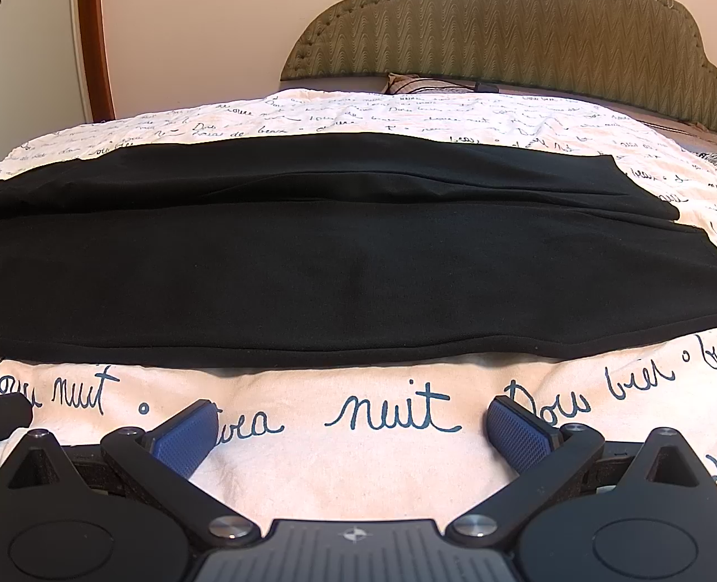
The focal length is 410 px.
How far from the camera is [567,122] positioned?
551mm

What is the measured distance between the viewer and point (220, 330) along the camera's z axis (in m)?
0.15

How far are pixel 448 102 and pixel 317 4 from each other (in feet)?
3.05

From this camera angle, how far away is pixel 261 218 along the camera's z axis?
0.695ft

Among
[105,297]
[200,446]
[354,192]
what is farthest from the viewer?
[354,192]

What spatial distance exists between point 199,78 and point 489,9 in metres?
1.07

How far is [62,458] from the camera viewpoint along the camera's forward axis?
6.6 centimetres

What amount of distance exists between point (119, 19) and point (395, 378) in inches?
67.53

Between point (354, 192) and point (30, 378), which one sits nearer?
point (30, 378)

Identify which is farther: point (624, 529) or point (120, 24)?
point (120, 24)

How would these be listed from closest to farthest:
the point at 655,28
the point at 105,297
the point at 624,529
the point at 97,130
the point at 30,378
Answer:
1. the point at 624,529
2. the point at 30,378
3. the point at 105,297
4. the point at 97,130
5. the point at 655,28

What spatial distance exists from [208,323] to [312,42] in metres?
1.39

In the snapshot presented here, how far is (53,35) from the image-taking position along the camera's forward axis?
3.088 feet

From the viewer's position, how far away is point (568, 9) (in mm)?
1138

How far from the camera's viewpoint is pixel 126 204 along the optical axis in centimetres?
26.6

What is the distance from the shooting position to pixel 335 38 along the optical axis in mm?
1234

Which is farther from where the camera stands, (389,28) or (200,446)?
(389,28)

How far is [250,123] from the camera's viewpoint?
0.51 meters

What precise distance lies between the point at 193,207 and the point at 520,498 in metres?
0.25

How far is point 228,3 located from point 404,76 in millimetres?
683

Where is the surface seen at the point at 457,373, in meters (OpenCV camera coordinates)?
(0.033, 0.027, 0.135)

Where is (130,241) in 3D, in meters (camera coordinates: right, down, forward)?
(-0.125, -0.028, 0.204)

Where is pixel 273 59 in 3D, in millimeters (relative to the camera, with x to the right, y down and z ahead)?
(-299, -826, 1297)
